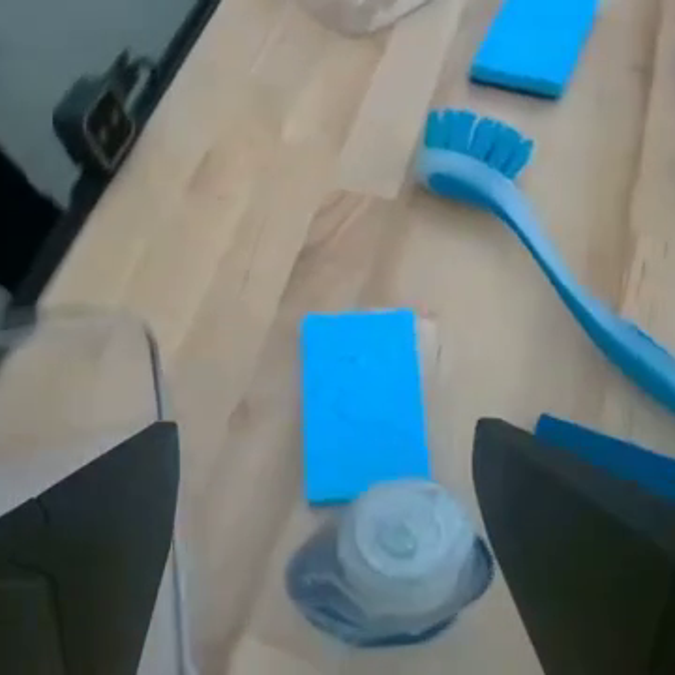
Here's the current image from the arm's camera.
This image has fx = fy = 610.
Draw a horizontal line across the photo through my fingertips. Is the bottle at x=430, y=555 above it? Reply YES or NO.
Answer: NO.
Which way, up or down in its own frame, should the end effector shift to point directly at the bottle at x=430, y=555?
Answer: Down.
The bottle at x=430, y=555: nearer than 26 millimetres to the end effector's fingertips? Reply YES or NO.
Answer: NO.
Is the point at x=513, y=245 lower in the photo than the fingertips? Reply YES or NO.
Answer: NO.
